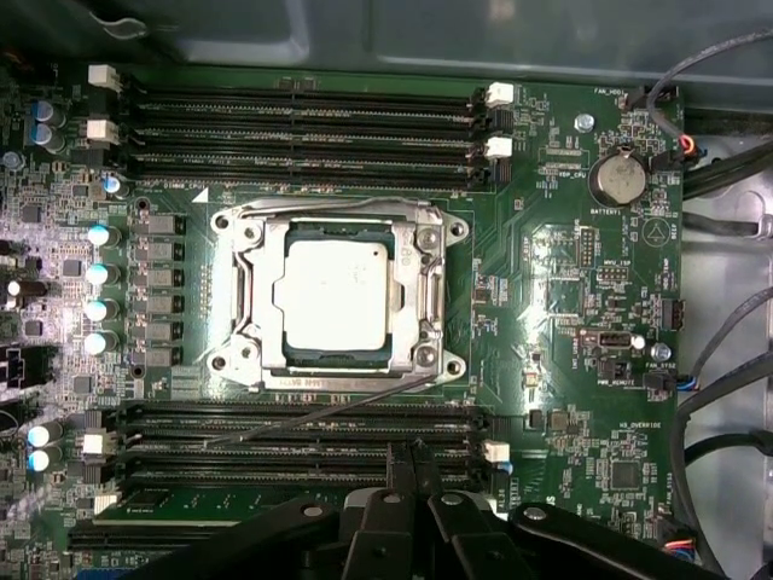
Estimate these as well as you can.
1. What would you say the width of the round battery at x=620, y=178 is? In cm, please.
I'd estimate 2.5 centimeters.
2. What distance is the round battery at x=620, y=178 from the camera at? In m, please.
Around 0.192 meters.
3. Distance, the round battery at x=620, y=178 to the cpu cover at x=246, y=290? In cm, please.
Straight line: 15.6 centimeters.
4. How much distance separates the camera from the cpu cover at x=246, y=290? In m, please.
Its depth is about 0.186 meters.
